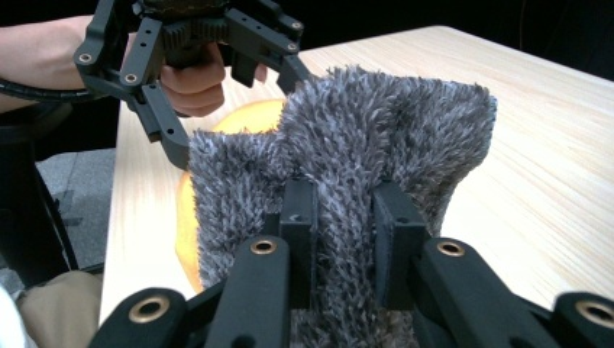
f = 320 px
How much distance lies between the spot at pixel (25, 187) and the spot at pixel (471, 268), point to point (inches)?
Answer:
About 19.4 in apart.
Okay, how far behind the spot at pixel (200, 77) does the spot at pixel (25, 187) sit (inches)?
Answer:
By about 6.4 in.
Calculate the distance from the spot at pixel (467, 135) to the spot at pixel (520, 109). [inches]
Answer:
Around 13.5 in, point to point.
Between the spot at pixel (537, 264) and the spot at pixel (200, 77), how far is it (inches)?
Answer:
Around 10.4 in, point to point.
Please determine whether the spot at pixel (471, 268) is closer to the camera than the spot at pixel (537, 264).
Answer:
yes
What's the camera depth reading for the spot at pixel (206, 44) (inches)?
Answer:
Around 8.7 in.
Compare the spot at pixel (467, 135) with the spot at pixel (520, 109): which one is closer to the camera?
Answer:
Should be the spot at pixel (467, 135).
